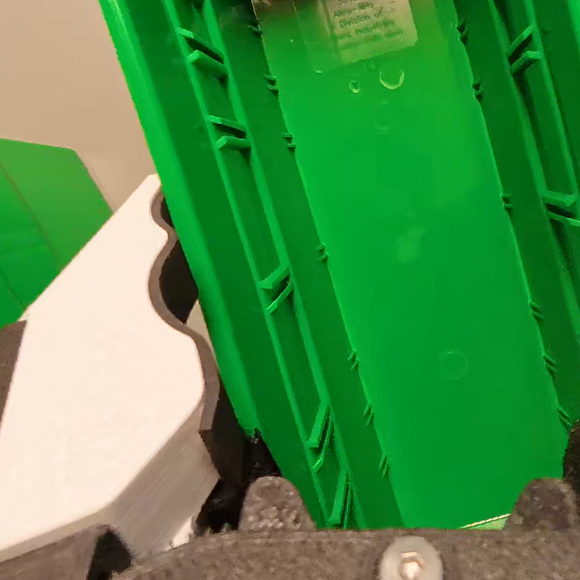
Can you tell me whether the spot at <326, 294> or the spot at <115, 28> is closer to the camera? Answer in a sentence. Of the spot at <326, 294> and the spot at <115, 28>, the lower depth value goes to the spot at <115, 28>.
Can you tell me whether the spot at <230, 252> or the narrow green bin at <393, 264> is closer to the camera? Answer in a sentence. Of the spot at <230, 252> and the narrow green bin at <393, 264>, the lower depth value goes to the spot at <230, 252>.
Can you tell me whether the pale label at <359, 16> or the spot at <182, 140> is closer to the camera? Answer in a sentence. Of the pale label at <359, 16> and the spot at <182, 140>, the lower depth value goes to the spot at <182, 140>.
Can you tell me whether the spot at <420, 388> or the spot at <277, 378> is closer to the camera? Answer in a sentence. Of the spot at <420, 388> and the spot at <277, 378>, the lower depth value goes to the spot at <277, 378>.
